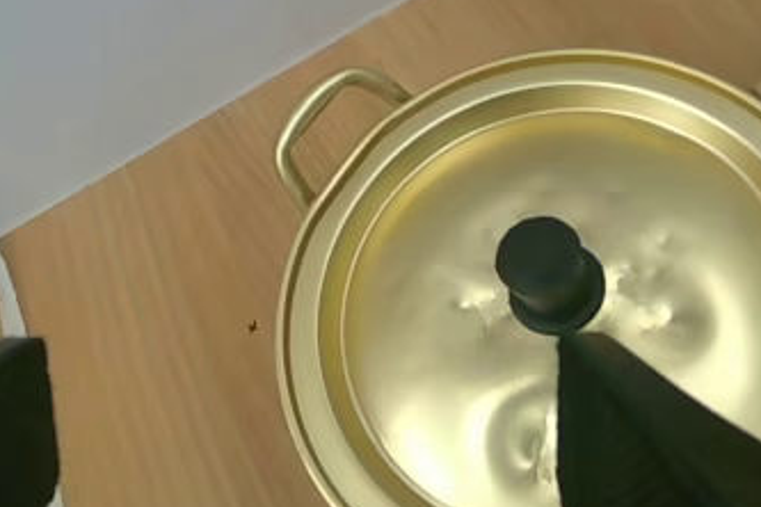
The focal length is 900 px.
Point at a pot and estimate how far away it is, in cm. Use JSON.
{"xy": [730, 240], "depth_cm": 25.3}
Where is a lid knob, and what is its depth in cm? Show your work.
Pixel: (547, 268)
Edges: (510, 295), (590, 255)
Span in pixels = √((590 − 510)² + (295 − 255)²) = 89 px
Real span ≈ 2.4 cm
Distance from the camera = focal length × real span ÷ span in pixels = 900 × 2.4 ÷ 89 = 24.3 cm
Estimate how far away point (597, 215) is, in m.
0.267
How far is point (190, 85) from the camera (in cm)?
42.7
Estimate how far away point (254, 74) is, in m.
0.439
